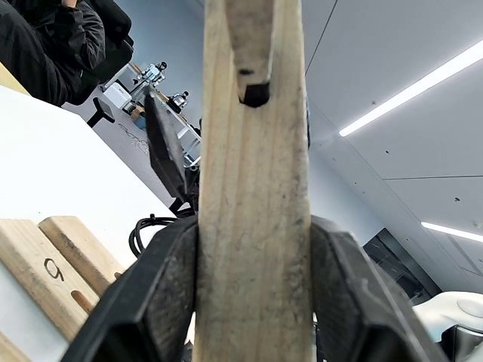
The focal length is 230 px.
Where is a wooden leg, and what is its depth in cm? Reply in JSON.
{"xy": [253, 311], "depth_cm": 7.6}
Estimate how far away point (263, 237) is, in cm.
7.8
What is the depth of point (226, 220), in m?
0.080
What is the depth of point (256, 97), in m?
0.081
